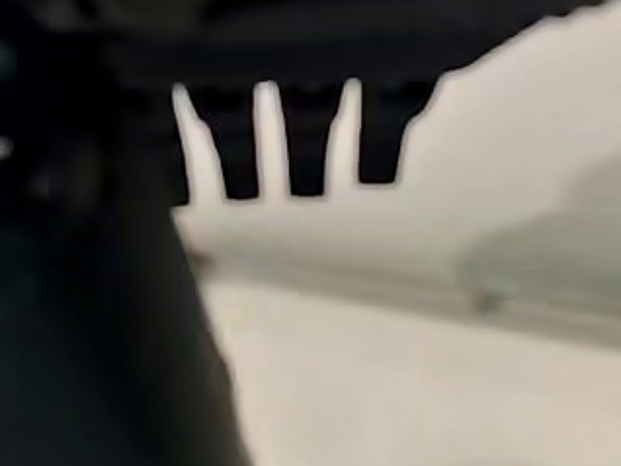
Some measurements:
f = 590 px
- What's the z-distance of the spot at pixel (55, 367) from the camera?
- around 2.7 inches
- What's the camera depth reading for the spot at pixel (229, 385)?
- around 4.0 inches
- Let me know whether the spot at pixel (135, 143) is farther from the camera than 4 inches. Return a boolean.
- false
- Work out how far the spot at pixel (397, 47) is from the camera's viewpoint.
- around 2.6 inches
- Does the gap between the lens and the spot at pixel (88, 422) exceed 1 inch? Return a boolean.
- true
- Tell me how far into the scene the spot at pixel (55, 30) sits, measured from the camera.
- around 2.2 inches
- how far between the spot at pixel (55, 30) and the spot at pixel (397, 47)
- around 1.4 inches
